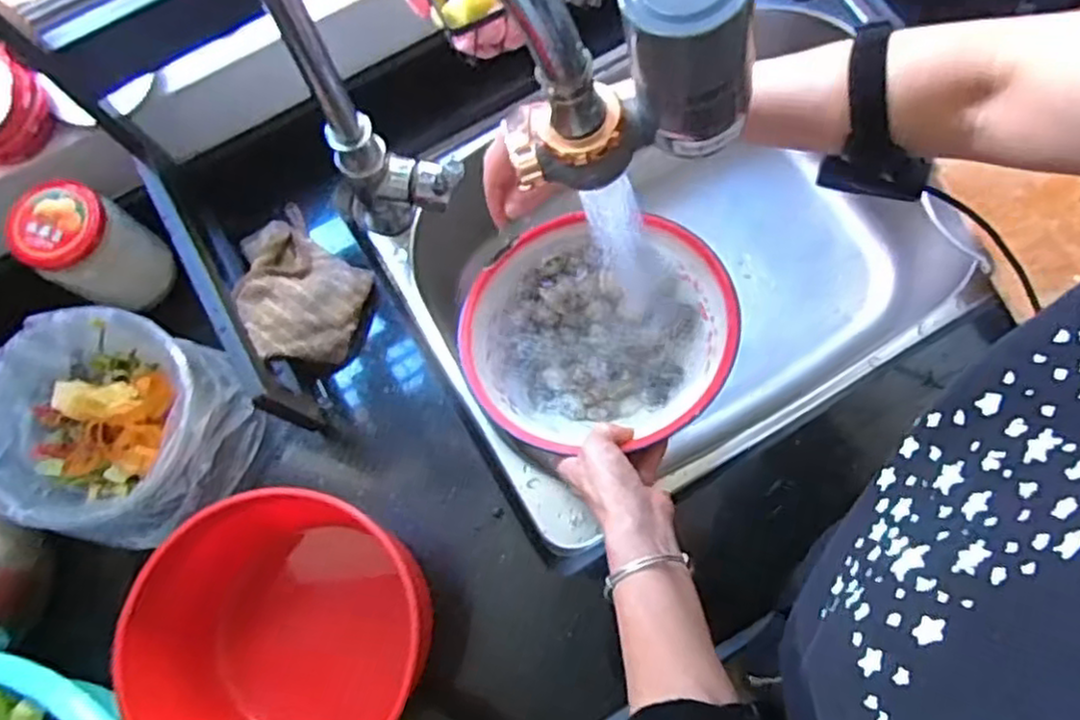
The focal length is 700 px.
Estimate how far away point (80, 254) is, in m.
0.539
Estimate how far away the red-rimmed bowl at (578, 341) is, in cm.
60.1
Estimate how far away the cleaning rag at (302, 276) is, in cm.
61.9
